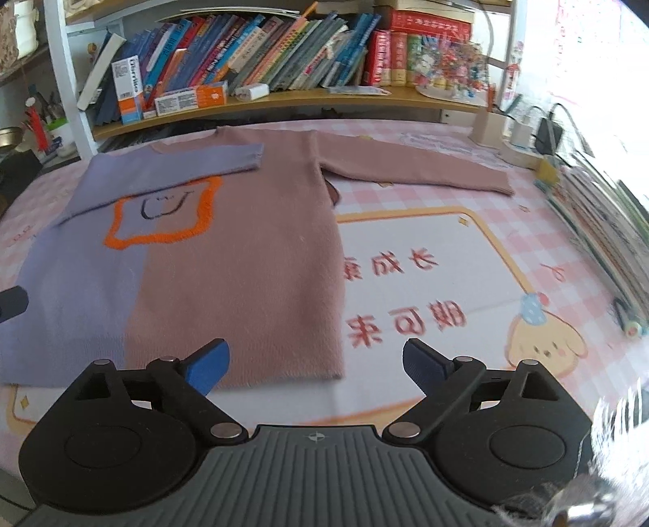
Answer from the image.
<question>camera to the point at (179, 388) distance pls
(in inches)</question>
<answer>2.8</answer>
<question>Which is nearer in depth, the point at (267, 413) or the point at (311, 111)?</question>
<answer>point at (267, 413)</answer>
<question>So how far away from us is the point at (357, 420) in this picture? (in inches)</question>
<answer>6.8</answer>
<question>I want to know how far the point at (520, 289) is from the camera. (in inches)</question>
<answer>9.5</answer>
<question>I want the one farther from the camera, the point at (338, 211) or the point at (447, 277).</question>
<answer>point at (338, 211)</answer>
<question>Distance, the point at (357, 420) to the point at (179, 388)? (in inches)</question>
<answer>5.3</answer>
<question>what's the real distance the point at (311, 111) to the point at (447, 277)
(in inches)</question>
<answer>26.7</answer>
